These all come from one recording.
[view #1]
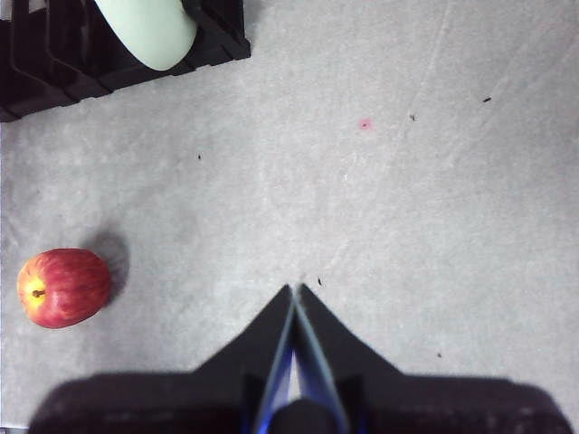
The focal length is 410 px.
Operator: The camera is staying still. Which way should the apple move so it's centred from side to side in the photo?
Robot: right
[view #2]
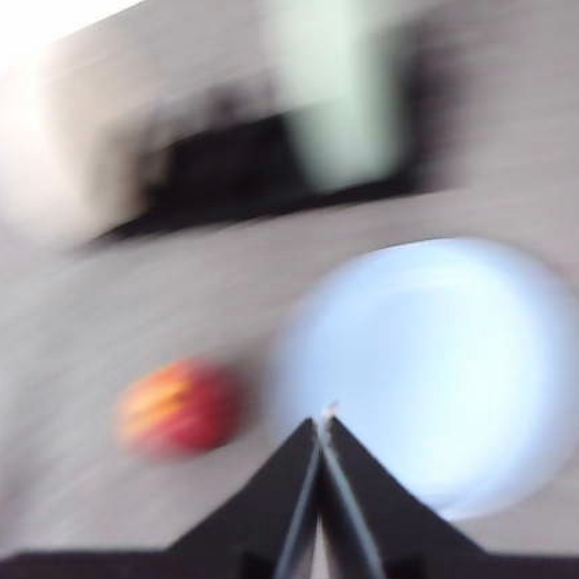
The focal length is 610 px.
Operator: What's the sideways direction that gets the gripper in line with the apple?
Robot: left
